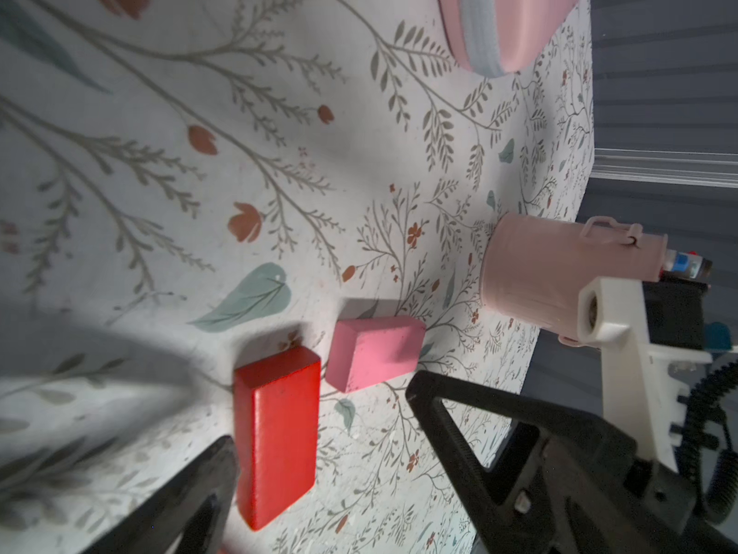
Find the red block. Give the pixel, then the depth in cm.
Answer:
[278, 432], 11.4 cm

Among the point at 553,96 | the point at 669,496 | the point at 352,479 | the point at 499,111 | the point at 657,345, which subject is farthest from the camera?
the point at 553,96

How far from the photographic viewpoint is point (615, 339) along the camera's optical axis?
142mm

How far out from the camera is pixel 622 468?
3.91 inches

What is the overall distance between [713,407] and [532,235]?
0.473 ft

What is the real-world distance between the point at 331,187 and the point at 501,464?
0.153m

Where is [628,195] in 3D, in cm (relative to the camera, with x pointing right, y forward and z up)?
(48.3, 53.7, 14.2)

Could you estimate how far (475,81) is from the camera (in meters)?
0.181

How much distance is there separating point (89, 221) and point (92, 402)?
0.044 m

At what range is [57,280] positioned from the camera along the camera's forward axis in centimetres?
7.5

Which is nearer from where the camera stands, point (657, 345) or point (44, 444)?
point (44, 444)

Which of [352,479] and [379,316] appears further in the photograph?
[352,479]

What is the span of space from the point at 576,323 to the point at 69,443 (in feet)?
0.873

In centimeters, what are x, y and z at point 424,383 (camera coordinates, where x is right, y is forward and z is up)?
(2.6, 14.1, -4.6)

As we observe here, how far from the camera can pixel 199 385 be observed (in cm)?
10.5

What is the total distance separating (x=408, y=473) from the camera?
0.821ft

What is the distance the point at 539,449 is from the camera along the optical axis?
11.4cm

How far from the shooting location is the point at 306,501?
16.1 centimetres
